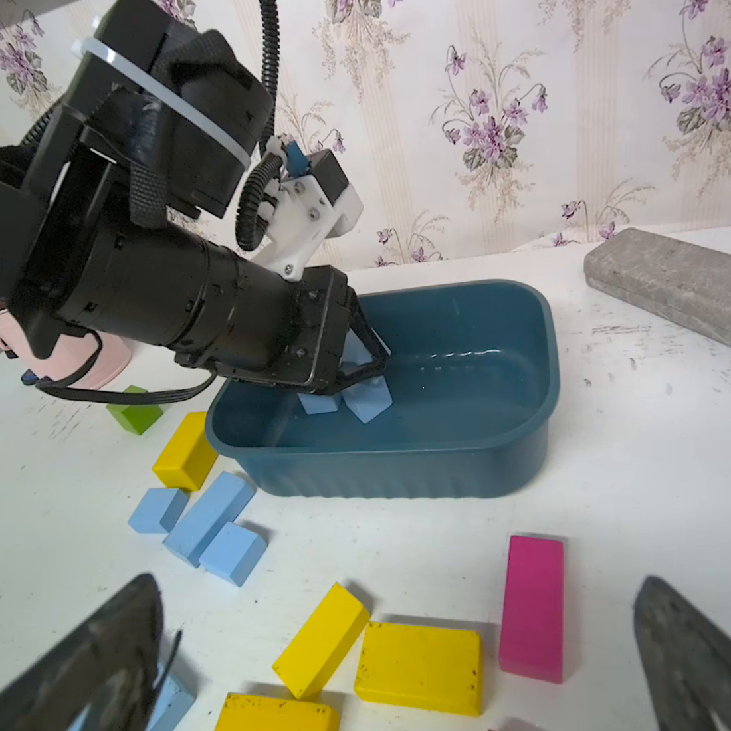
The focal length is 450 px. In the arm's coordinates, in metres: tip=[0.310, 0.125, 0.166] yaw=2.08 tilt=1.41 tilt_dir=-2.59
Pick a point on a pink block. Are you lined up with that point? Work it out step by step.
Pink block: pixel (532, 630)
Spot straight below the gripper: below the picture
Gap right in the picture ≈ 0.028 m
Gap up in the picture ≈ 0.056 m
Picture right, in the arm's axes = (cos(yaw), sin(yaw)) = (cos(2.08), sin(2.08)) = (-0.487, 0.873)
Picture up, in the arm's axes = (-sin(yaw), cos(yaw)) = (-0.873, -0.487)
Move = gap right × picture right + gap up × picture up = 0.028 × (-0.487, 0.873) + 0.056 × (-0.873, -0.487) = (-0.063, -0.003) m
New position = tip + move = (0.310, 0.125) + (-0.063, -0.003) = (0.247, 0.122) m
Length of the move = √((-0.063)² + (-0.003)²) = 0.063 m
Lined up (within 0.02 m)? 0.063 ≥ 0.02, so no
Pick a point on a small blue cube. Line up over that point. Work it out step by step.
Small blue cube: pixel (235, 550)
Spot straight below the gripper: below the picture
Gap right in the picture ≈ -0.152 m
Gap up in the picture ≈ 0.117 m
Picture right, in the arm's axes = (cos(yaw), sin(yaw)) = (cos(2.08), sin(2.08)) = (-0.487, 0.873)
Picture up, in the arm's axes = (-sin(yaw), cos(yaw)) = (-0.873, -0.487)
Move = gap right × picture right + gap up × picture up = -0.152 × (-0.487, 0.873) + 0.117 × (-0.873, -0.487) = (-0.028, -0.190) m
New position = tip + move = (0.310, 0.125) + (-0.028, -0.190) = (0.282, -0.065) m
Length of the move = √((-0.028)² + (-0.190)²) = 0.192 m
Lined up before the move (within 0.02 m)? 0.192 ≥ 0.02, so no
